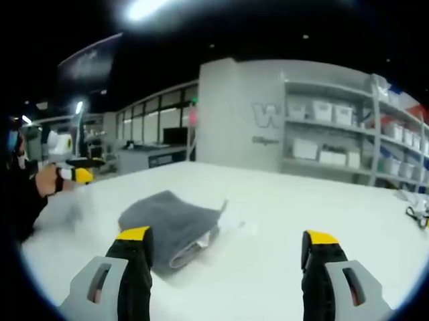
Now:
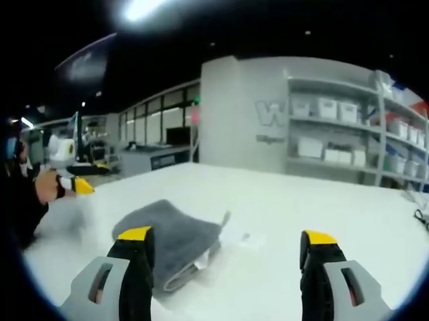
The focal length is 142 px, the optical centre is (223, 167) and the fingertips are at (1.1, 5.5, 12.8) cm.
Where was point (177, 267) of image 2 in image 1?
[182, 244]
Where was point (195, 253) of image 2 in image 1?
[197, 234]
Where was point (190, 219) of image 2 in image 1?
[191, 206]
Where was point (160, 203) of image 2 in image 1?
[163, 193]
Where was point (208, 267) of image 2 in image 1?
[209, 246]
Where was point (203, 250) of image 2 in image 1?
[204, 232]
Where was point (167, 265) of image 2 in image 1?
[172, 243]
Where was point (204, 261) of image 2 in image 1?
[205, 240]
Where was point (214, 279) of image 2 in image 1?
[214, 259]
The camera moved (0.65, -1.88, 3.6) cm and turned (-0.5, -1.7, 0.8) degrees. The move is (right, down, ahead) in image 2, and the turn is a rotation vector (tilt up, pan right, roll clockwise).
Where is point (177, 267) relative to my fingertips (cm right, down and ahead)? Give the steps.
In image 1: (182, 244)
Lens distortion: too large to triangulate
Depth by eye ≈ 14.1 cm
Right of the camera ≈ -6.0 cm
Down from the camera ≈ 12.8 cm
From the fingertips = (right, down, depth) - fingertips = (-6.0, 12.8, 14.1) - (1.1, 5.5, 12.8) = (-7.1, 7.3, 1.3) cm
Would the fingertips close on that exact spot? no
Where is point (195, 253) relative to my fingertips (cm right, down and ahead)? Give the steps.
In image 1: (197, 234)
Lens distortion: too large to triangulate
Depth by eye ≈ 17.1 cm
Right of the camera ≈ -4.0 cm
Down from the camera ≈ 12.3 cm
From the fingertips = (right, down, depth) - fingertips = (-4.0, 12.3, 17.1) - (1.1, 5.5, 12.8) = (-5.1, 6.8, 4.3) cm
Would the fingertips close on that exact spot? no
